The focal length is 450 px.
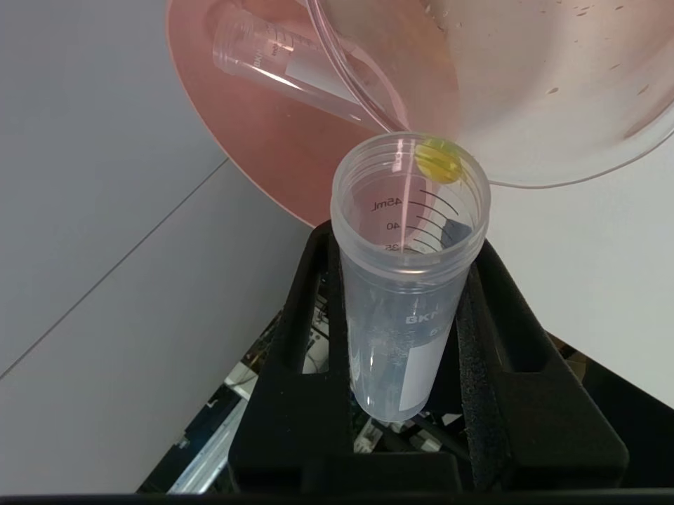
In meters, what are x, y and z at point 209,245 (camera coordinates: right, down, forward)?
(-0.134, -0.007, 0.486)

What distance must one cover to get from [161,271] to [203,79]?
0.802 ft

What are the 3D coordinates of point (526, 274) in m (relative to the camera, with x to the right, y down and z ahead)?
(0.136, 0.016, 0.317)

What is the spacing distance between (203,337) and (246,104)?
0.40 m

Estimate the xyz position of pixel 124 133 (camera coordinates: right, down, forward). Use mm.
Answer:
(-143, -81, 313)

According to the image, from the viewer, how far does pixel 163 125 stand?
33.8 cm

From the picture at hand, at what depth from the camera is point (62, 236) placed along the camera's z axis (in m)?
0.32

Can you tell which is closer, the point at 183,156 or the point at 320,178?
the point at 320,178

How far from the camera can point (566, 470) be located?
62 millimetres

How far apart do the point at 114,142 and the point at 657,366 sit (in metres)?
0.40

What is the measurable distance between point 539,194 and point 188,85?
0.658ft

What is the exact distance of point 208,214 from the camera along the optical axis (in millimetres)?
455

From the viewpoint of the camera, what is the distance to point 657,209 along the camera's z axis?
0.691 feet

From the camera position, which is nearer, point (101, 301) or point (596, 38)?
point (596, 38)

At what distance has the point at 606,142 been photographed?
20.1 centimetres

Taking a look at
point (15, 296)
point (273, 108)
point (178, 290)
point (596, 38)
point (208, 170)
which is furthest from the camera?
point (178, 290)

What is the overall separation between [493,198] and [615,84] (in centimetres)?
10.7

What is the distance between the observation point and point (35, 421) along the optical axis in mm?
406

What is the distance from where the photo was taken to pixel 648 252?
0.766 feet

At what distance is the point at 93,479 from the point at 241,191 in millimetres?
403

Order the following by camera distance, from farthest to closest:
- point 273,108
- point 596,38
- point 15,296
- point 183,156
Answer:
point 183,156, point 15,296, point 273,108, point 596,38

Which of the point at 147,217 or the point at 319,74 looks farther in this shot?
the point at 147,217

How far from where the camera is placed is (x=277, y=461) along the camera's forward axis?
66mm
